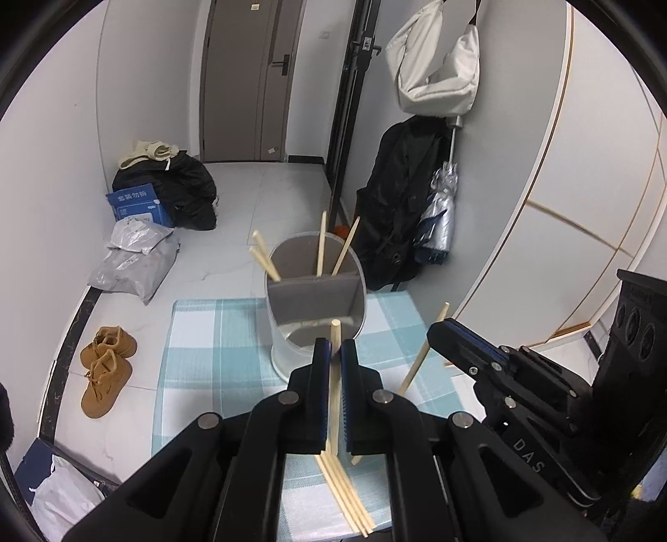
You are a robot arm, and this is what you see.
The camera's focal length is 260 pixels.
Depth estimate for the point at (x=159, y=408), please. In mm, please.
253mm
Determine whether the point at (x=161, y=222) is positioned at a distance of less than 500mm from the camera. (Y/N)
N
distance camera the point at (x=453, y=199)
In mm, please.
502mm
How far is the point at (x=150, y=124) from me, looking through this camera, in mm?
1087mm
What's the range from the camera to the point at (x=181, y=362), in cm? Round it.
31cm
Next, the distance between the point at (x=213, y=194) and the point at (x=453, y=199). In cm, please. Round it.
117cm
